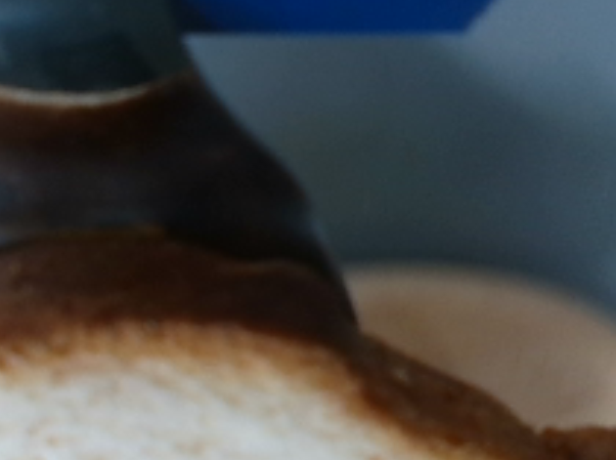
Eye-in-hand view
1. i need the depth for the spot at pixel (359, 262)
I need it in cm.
Approximately 15.9 centimetres
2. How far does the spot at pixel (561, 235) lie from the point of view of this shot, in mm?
Approximately 164 millimetres
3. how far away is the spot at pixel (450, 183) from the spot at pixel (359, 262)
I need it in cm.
Approximately 2.1 centimetres
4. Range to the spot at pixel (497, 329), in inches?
Approximately 5.9 inches
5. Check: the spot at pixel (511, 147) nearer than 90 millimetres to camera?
No
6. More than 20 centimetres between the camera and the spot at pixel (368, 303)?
No
